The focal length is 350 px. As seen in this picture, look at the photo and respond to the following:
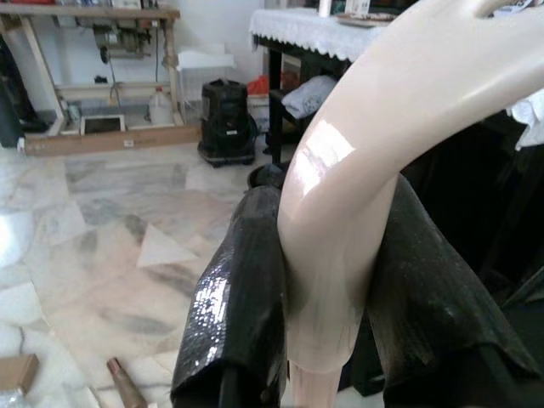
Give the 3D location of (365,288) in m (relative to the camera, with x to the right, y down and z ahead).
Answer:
(0.020, 0.020, 0.074)

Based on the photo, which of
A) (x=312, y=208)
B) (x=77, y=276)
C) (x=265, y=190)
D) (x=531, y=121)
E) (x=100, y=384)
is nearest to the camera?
(x=312, y=208)

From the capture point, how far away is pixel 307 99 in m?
1.167

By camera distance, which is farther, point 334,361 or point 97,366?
point 97,366

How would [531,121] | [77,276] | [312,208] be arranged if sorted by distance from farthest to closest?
1. [77,276]
2. [531,121]
3. [312,208]

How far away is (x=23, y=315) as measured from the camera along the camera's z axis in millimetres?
955

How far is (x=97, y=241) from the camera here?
48.20 inches

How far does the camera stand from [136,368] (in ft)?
2.773

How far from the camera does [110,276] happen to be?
42.79 inches

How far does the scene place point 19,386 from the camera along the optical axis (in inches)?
30.59

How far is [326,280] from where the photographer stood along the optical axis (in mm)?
66

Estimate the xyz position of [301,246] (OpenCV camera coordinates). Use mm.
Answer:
(5, 9, 62)

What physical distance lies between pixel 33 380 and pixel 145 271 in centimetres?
39.2

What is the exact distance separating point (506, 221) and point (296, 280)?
90.7cm

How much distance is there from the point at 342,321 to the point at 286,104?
119.0cm

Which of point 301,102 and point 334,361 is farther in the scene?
point 301,102

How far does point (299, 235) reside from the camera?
0.200ft

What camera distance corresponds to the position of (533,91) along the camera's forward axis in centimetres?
6.3

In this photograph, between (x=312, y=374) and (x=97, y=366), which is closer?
(x=312, y=374)

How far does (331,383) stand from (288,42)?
1388mm

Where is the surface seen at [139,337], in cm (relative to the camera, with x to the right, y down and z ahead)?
(-35.4, 37.3, 91.6)

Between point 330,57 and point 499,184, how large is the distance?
638 millimetres

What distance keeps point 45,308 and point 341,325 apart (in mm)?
1147
